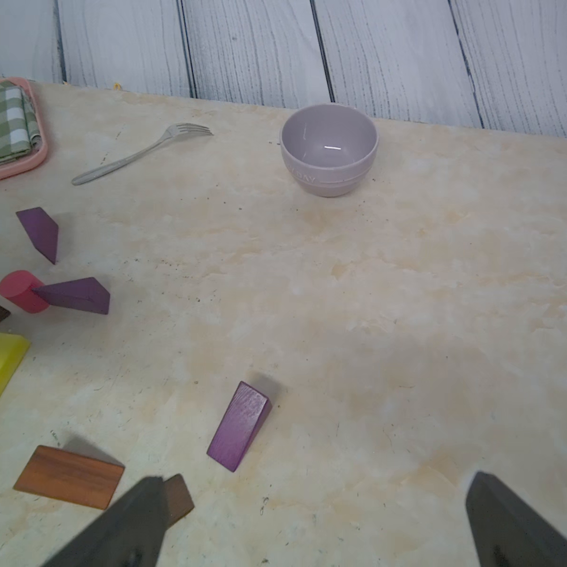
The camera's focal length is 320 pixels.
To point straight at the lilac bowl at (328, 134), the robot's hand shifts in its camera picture up.
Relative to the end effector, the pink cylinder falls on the left.
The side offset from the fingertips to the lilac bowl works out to 6 millimeters right.
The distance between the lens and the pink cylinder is 303 millimeters.
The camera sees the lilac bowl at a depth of 400 millimeters.
